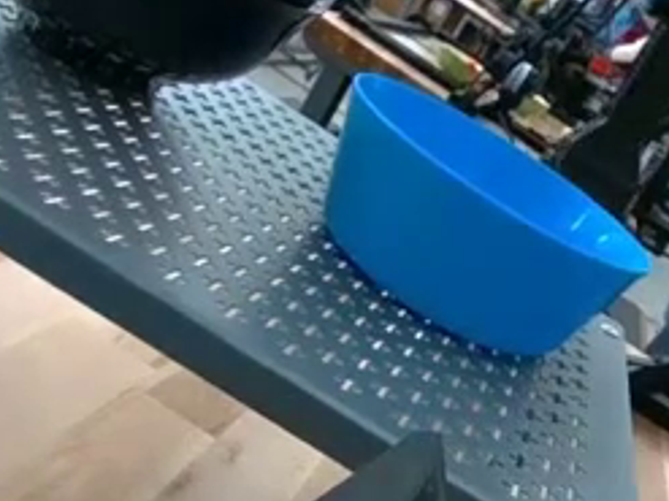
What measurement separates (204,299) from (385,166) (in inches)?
2.96

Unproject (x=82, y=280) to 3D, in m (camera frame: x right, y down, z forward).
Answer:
(-0.059, 0.008, 0.232)

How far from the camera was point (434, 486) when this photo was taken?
0.293ft

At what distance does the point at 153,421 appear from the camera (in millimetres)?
413

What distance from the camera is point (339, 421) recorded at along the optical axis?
0.710 feet

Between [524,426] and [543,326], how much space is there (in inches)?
1.60

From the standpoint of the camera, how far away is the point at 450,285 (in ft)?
0.905

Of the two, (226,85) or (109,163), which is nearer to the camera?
(109,163)

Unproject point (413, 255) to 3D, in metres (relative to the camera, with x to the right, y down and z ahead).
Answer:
(0.025, 0.002, 0.278)

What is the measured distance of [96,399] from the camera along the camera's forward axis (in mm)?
407

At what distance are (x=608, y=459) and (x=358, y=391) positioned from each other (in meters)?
0.091

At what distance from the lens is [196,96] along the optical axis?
14.82 inches

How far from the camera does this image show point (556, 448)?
25.4 cm

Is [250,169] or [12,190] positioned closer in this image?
[12,190]

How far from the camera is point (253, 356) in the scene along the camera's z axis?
22.1 centimetres

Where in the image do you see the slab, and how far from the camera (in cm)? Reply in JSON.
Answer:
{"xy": [69, 134], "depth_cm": 27.8}

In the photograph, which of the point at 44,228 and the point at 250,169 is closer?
the point at 44,228

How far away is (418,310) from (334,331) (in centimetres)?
4.4
